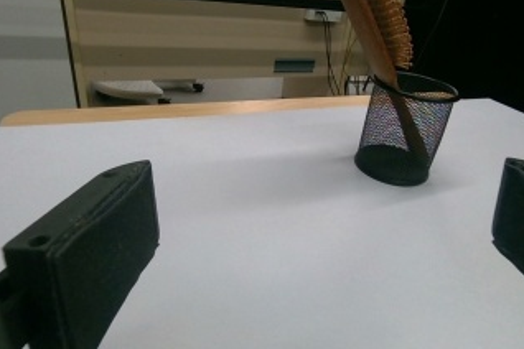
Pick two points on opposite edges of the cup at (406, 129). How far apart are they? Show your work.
Physical size ≈ 7.6 cm
Edge pixels: (366, 119), (441, 138)
Size in pixels = √((441 - 366)² + (138 - 119)²) = 77 px
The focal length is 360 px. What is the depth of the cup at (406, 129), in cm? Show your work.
Distance = focal length × physical size / size in pixels = 360 × 7.6 / 77 = 35.5 cm
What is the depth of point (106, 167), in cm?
32.7
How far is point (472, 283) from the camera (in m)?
0.259
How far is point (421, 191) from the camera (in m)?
0.366
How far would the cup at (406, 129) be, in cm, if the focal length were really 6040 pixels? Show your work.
Distance = focal length × physical size / size in pixels = 6040 × 7.6 / 77 = 596.2 cm
